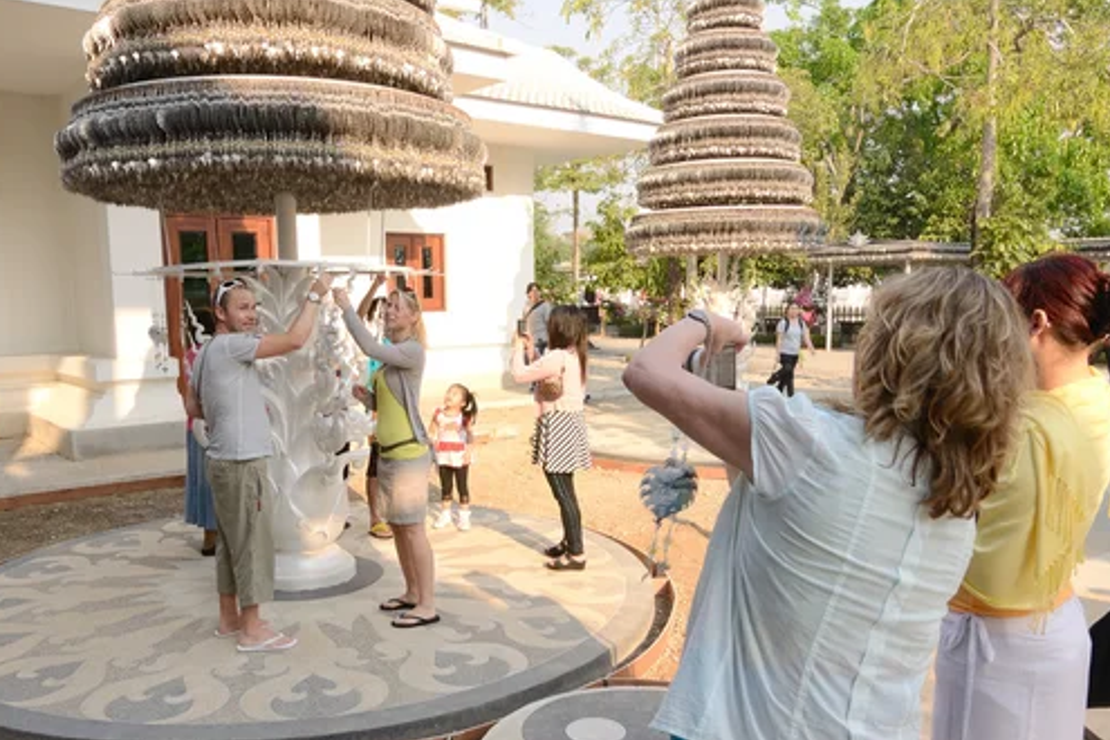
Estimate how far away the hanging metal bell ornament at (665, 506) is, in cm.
231.4
